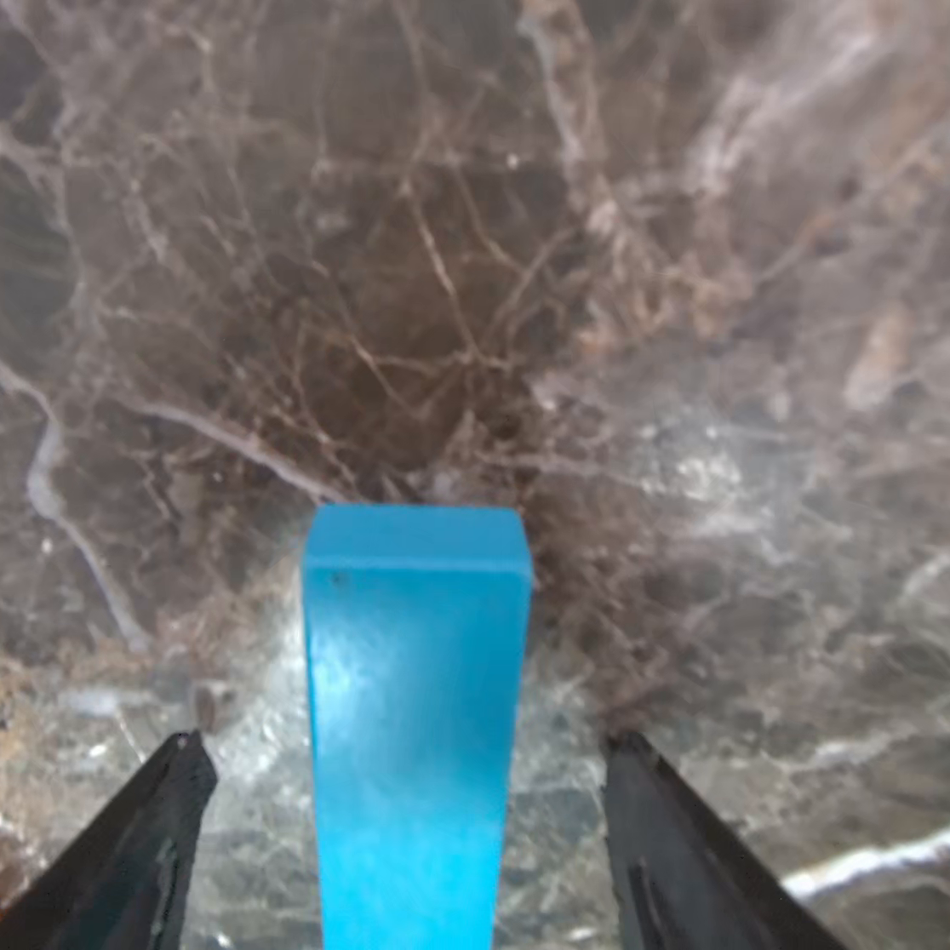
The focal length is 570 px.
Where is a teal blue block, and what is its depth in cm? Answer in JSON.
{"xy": [415, 575], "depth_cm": 6.9}
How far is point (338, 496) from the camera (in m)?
0.084
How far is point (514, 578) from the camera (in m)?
0.069
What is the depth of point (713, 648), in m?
0.092
